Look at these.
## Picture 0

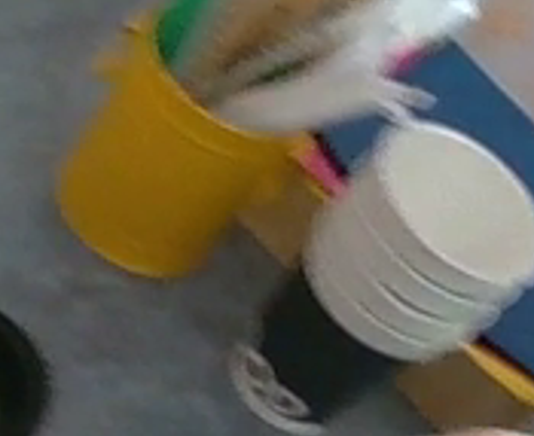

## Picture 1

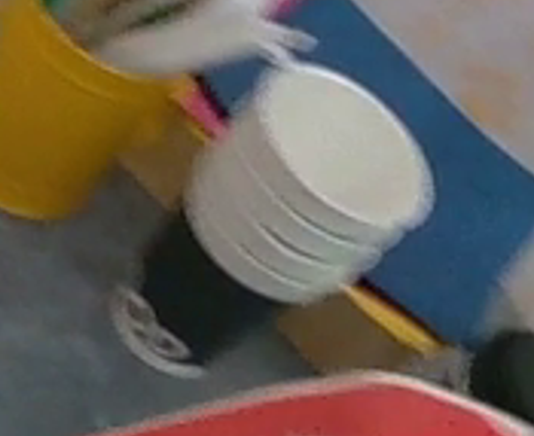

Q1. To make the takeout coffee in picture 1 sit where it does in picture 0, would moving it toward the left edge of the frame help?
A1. no

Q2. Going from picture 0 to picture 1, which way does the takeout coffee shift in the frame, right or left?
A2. left

